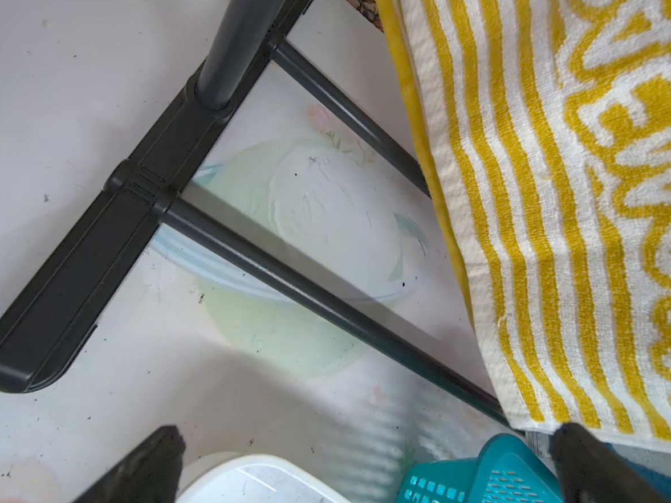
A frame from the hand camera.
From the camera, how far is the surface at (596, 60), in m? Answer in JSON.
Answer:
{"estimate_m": 0.14}
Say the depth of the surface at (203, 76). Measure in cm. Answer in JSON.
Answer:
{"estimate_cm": 25}
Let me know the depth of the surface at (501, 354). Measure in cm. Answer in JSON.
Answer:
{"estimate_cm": 21}
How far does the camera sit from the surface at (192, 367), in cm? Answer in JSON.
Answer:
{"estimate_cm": 28}
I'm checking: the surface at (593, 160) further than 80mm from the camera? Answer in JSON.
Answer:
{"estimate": true}
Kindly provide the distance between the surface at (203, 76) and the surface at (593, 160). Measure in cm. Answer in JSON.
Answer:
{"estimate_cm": 23}
